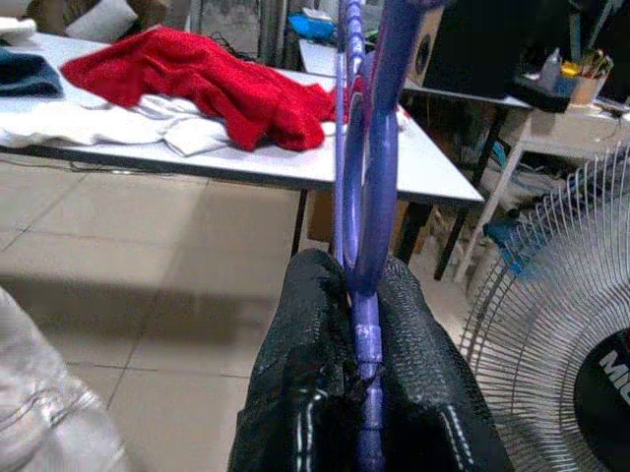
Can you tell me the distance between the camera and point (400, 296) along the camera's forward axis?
2.85 inches

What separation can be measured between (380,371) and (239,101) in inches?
20.77

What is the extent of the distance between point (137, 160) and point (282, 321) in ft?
1.598

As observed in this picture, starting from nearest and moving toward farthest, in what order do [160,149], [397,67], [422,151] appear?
[397,67], [160,149], [422,151]

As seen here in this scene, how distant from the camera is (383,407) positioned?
0.205 ft

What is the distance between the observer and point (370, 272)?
0.069m

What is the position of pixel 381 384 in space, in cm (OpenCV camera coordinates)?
(1.1, 2.4, 6.4)

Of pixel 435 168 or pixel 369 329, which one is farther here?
pixel 435 168

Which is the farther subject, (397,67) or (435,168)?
(435,168)

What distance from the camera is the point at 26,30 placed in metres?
0.858

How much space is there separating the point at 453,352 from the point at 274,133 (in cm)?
54.1

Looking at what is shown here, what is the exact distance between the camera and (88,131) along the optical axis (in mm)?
514

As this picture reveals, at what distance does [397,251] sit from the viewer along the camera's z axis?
67.7 centimetres

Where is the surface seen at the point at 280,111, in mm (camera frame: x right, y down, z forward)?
(-48, -172, 554)

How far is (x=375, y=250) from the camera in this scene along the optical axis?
67mm

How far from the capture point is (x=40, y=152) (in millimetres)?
491

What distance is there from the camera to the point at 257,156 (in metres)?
0.551

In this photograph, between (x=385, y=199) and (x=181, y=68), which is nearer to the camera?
(x=385, y=199)

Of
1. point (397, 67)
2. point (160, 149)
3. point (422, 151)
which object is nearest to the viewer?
point (397, 67)

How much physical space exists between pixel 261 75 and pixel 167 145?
17.6cm

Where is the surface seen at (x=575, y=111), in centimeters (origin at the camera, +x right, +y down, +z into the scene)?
(83.3, -39.3, 125.8)

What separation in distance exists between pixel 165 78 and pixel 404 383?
1.878ft

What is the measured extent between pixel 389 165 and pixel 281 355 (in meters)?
0.033
